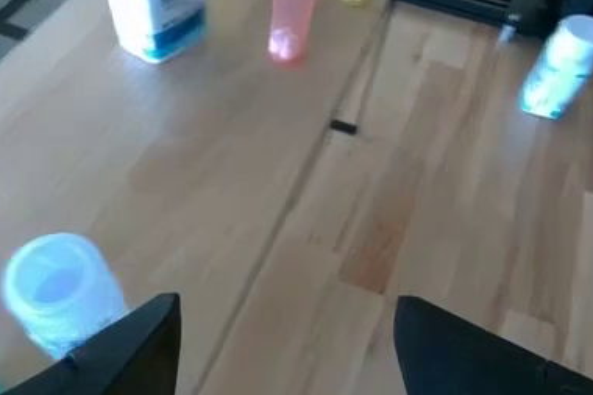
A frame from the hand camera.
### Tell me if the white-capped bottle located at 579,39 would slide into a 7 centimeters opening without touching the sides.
yes

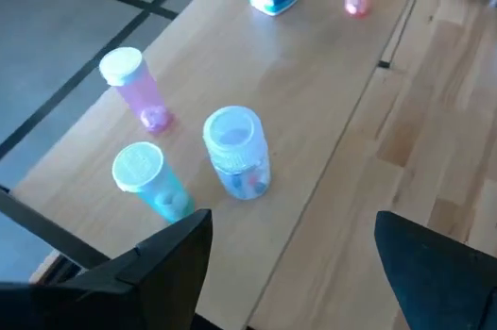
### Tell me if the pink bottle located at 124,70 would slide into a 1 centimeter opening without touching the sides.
no

